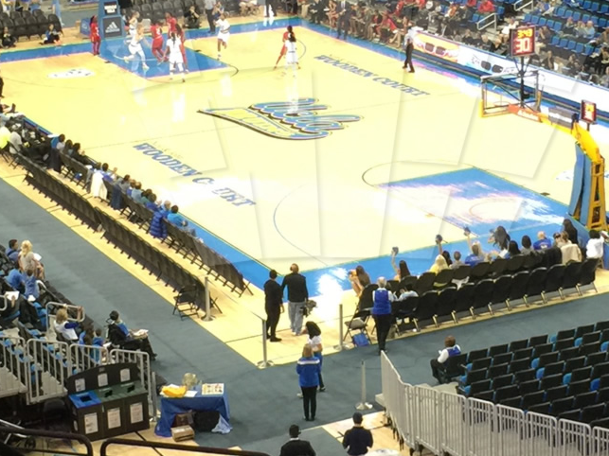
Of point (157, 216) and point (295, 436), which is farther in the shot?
point (157, 216)

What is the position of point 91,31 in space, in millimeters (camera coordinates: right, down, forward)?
(-5721, -5273, 39584)

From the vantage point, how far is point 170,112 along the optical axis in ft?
109

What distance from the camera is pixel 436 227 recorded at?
25.6 meters

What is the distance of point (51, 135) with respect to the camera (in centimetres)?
3017

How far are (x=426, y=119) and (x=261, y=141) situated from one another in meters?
3.97

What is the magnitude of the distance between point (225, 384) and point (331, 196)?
26.4ft

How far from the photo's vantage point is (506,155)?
2993 centimetres

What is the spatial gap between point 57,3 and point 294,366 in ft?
83.4

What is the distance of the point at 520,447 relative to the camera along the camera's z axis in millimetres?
15918

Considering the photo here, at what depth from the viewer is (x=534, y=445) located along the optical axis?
619 inches

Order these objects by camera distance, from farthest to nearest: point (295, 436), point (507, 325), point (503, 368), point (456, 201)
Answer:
1. point (456, 201)
2. point (507, 325)
3. point (503, 368)
4. point (295, 436)

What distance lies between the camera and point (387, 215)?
26.1m

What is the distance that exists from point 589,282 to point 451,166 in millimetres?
6766

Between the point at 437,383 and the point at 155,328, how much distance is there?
15.3ft

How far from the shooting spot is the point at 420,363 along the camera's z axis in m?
20.3

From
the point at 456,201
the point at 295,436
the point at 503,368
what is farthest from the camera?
the point at 456,201

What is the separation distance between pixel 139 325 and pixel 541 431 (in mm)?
7983

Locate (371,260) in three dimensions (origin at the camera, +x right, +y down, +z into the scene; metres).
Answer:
(1.09, 0.52, 24.00)

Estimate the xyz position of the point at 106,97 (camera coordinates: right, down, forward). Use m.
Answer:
(-4.64, -3.06, 34.69)

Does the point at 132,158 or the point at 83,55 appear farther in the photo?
the point at 83,55

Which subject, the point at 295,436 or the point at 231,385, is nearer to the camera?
the point at 295,436

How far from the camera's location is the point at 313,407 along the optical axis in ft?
61.1
